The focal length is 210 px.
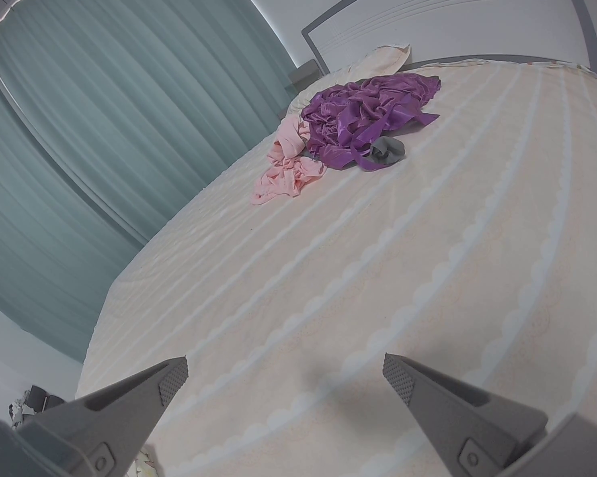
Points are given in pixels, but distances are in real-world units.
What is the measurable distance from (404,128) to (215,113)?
134.0 cm

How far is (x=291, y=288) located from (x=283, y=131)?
14.55 inches

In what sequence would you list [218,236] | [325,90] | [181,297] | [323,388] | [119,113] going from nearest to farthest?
[323,388]
[181,297]
[218,236]
[325,90]
[119,113]

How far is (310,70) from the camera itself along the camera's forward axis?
1275 millimetres

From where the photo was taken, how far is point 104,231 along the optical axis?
3.722 ft

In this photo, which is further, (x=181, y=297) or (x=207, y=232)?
(x=207, y=232)

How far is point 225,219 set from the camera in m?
0.549

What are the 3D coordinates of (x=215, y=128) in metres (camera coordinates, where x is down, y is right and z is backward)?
(-0.781, -0.563, -1.311)

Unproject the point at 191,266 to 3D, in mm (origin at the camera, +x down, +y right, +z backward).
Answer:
(65, -255, -456)

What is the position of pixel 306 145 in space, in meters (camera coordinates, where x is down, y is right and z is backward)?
(-0.217, 0.022, -0.469)

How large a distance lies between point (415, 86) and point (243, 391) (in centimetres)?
65.5

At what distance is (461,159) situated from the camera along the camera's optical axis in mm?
256

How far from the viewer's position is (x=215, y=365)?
222 mm

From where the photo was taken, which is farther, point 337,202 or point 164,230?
point 164,230

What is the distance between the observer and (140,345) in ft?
1.112

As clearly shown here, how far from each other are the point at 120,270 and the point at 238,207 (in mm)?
1467

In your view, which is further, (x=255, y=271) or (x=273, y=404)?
(x=255, y=271)

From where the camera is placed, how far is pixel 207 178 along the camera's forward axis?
1.395 m

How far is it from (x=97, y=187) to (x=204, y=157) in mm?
771

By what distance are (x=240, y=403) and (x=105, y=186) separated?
1594mm

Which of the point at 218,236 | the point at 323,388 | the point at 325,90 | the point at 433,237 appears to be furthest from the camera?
the point at 325,90

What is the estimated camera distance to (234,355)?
22.1 cm

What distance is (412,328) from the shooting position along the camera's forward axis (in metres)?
0.154
